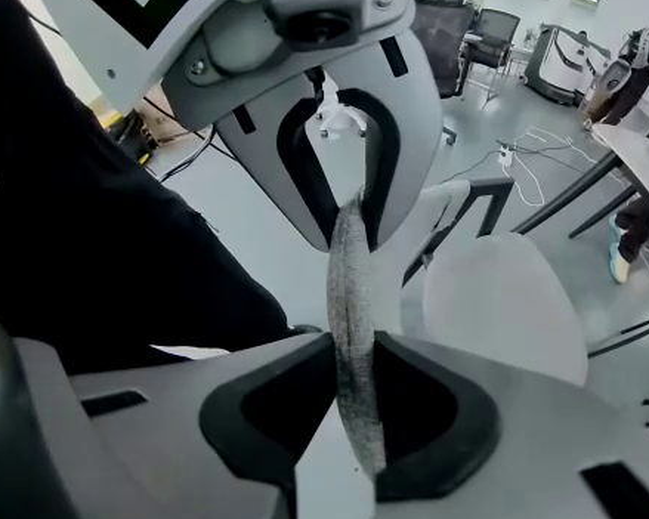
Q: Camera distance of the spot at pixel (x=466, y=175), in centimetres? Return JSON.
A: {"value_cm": 116.7}
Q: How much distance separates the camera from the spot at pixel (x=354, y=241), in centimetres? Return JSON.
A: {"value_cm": 10.9}
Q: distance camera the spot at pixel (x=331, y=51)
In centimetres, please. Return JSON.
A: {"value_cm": 7.2}
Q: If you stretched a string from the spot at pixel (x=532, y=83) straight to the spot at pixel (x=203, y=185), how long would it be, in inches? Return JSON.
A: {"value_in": 174.9}
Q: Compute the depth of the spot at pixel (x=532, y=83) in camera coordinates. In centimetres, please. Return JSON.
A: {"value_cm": 174.4}
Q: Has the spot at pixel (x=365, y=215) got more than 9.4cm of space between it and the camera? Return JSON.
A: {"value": true}
